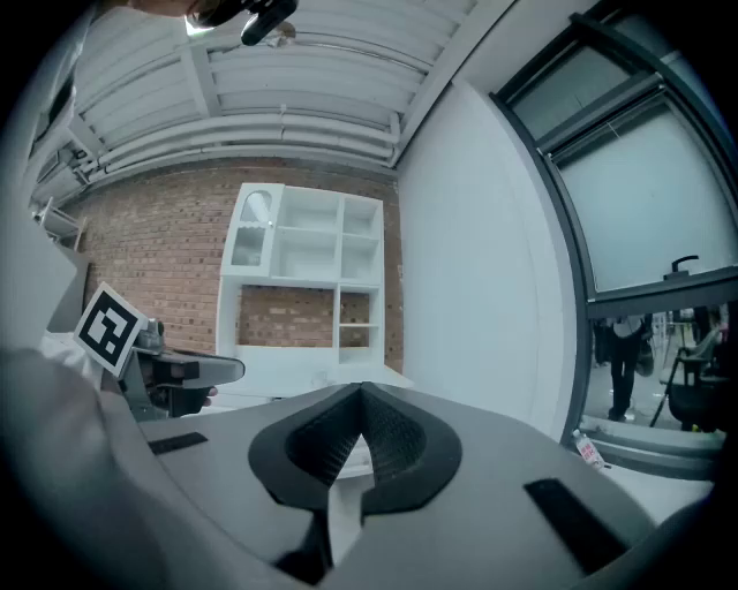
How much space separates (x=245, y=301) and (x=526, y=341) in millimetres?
1620

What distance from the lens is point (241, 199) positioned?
0.896 m

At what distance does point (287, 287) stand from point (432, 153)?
59.89 inches

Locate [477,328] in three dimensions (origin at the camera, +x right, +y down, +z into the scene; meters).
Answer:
(0.547, 0.165, 0.764)

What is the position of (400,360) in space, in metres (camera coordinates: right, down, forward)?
(0.289, 0.550, 1.413)

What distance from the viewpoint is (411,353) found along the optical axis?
1.321 meters

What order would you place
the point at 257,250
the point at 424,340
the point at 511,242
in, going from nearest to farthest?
the point at 511,242
the point at 257,250
the point at 424,340

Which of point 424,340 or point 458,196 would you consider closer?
point 458,196

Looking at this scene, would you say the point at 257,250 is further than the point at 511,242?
Yes

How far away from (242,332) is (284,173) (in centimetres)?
140.9

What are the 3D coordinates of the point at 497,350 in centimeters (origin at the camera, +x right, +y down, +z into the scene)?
(58.0, 24.6, 64.8)

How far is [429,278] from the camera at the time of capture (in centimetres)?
116.7

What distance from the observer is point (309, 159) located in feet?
4.628

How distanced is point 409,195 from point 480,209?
0.847m

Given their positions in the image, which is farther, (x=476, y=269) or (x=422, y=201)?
(x=422, y=201)

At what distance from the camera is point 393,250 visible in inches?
60.70

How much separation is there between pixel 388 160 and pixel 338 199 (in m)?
0.795

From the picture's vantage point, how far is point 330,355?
116.0cm

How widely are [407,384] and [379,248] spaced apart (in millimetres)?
853

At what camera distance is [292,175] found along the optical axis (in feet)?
4.392

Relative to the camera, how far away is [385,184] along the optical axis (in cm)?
162.6

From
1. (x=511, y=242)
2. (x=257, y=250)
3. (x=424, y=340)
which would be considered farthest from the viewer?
(x=424, y=340)

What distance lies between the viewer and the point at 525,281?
21.61 inches
